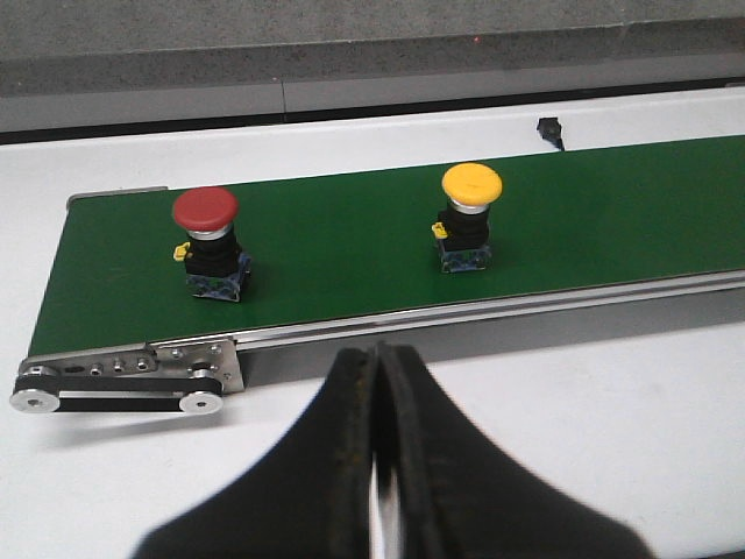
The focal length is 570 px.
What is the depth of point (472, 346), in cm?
44.7
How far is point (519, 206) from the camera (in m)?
0.45
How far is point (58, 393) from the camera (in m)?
0.35
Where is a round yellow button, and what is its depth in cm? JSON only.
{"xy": [469, 183], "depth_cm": 37.5}
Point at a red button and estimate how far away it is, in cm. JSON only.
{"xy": [205, 209], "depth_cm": 35.2}
